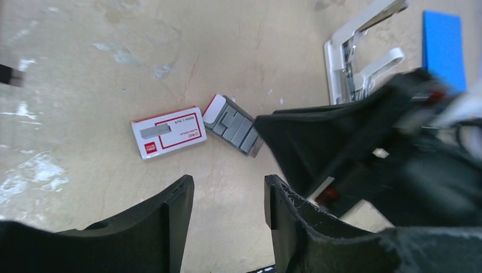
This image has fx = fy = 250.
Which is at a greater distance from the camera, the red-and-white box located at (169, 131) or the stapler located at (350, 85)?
stapler
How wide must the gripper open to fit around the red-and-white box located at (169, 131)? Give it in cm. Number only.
3.7
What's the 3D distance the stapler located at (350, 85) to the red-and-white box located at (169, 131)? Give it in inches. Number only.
10.3
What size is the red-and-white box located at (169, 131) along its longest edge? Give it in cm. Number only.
6.8
